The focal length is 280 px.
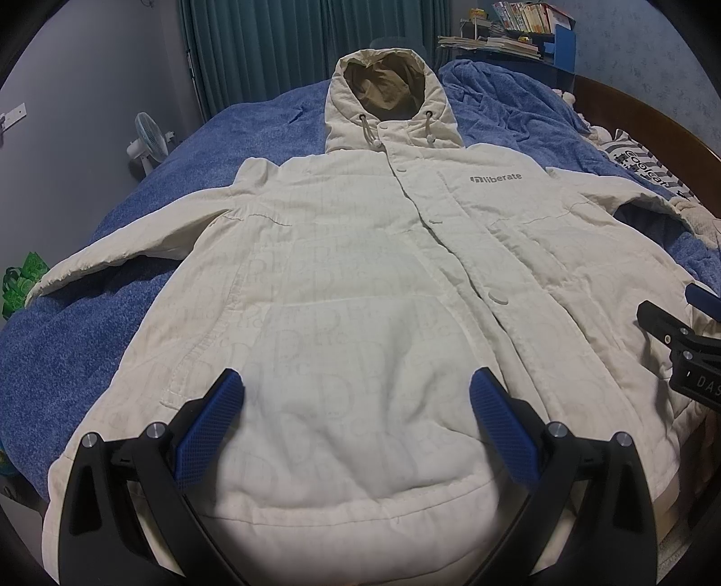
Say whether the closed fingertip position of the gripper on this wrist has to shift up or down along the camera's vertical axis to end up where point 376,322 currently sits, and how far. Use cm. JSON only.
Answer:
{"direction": "up", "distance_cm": 2.1}

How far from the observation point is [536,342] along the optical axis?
0.432ft

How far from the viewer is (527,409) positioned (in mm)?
74

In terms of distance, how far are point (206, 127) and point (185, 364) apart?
1041 mm

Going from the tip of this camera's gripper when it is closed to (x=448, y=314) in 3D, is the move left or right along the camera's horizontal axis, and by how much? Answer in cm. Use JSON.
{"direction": "right", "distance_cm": 5.2}

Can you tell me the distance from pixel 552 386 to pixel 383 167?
37.6cm

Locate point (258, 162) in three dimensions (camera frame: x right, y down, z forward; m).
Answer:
(-0.156, -0.208, 0.381)

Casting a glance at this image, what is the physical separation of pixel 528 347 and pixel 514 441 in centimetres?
7.9

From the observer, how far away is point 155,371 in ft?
0.411

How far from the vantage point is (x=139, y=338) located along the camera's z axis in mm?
148

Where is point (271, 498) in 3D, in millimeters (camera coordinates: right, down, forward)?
(-31, 72, 76)

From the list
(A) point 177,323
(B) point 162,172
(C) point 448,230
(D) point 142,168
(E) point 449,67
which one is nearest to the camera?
(A) point 177,323

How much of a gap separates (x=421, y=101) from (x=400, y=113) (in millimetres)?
54

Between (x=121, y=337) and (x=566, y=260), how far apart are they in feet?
1.348

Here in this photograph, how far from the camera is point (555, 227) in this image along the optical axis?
0.858 feet

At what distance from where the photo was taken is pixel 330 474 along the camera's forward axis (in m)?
0.084

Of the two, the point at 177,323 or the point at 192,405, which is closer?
the point at 192,405

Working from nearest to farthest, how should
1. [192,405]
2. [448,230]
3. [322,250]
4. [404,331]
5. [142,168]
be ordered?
[192,405] → [404,331] → [322,250] → [448,230] → [142,168]

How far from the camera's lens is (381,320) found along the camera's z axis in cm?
14.2

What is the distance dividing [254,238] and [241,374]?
158mm

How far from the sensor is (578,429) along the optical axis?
8.5 cm

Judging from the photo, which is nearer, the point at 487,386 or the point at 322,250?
the point at 487,386

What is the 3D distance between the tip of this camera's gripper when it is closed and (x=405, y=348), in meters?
0.025

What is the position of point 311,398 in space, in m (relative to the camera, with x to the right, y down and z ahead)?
(-0.018, 0.041, 0.104)

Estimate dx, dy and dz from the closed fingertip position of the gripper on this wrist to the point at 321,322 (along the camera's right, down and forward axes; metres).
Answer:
(-0.019, -0.021, 0.011)

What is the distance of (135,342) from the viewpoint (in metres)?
0.145
